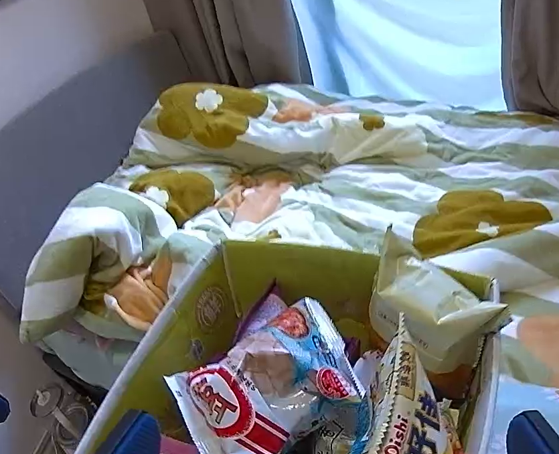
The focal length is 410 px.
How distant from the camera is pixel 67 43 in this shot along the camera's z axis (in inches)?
45.70

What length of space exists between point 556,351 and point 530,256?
183mm

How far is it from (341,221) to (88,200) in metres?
0.519

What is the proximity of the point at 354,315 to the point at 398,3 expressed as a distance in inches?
50.74

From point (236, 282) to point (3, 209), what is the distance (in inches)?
35.90

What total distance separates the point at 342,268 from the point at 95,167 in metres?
1.081

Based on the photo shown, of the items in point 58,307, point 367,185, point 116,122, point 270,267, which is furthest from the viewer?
point 116,122

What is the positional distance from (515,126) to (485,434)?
3.165 ft

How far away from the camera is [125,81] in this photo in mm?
1293

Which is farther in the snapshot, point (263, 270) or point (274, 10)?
point (274, 10)

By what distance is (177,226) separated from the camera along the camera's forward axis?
3.187ft

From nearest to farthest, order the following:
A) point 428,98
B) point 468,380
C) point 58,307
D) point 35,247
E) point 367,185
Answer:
point 468,380, point 58,307, point 367,185, point 35,247, point 428,98

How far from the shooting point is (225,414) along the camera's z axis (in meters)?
0.230

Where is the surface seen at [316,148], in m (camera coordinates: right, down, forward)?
(0.090, -0.200, 1.037)

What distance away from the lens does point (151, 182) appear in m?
0.984

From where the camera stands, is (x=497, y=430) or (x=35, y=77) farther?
(x=35, y=77)

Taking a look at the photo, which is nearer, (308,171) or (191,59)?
(308,171)

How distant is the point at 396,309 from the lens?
26.9 centimetres

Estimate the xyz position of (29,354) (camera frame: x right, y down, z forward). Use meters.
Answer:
(-0.812, 0.361, 1.093)

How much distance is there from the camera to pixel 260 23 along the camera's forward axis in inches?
50.95

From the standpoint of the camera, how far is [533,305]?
56.9 cm

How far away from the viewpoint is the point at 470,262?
62.2 centimetres

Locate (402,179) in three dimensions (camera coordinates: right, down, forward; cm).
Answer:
(27.9, -11.4, 92.1)
